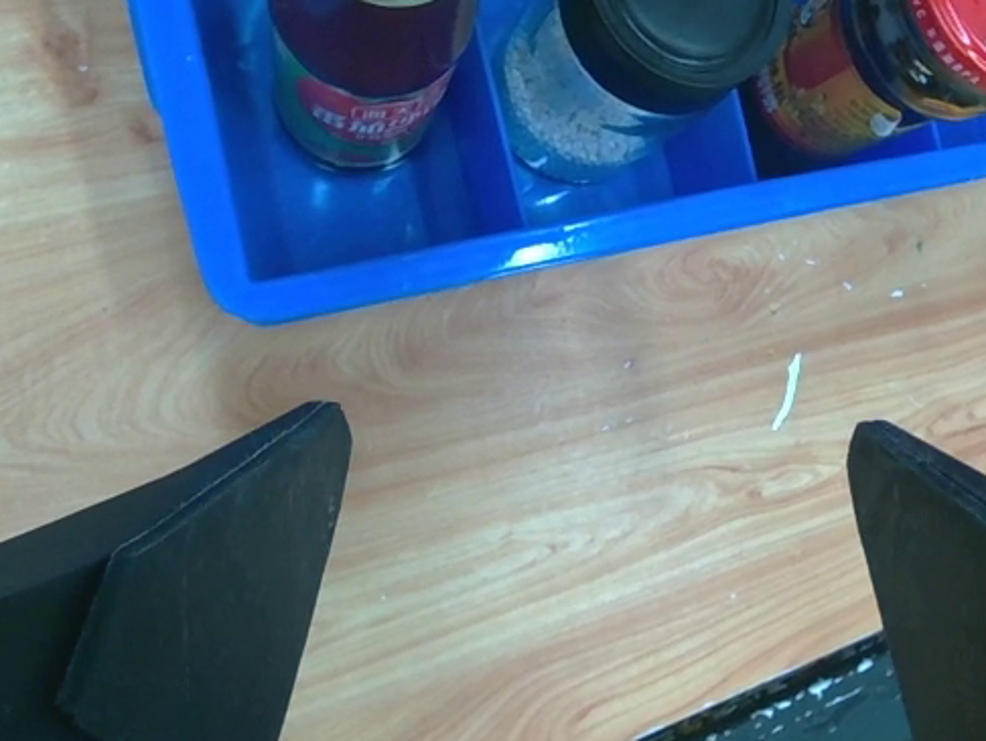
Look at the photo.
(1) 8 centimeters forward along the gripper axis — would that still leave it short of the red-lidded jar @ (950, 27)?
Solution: Yes.
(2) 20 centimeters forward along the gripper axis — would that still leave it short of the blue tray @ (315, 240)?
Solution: No.
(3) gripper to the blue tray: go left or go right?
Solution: left
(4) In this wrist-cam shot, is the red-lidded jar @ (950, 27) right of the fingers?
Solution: Yes.
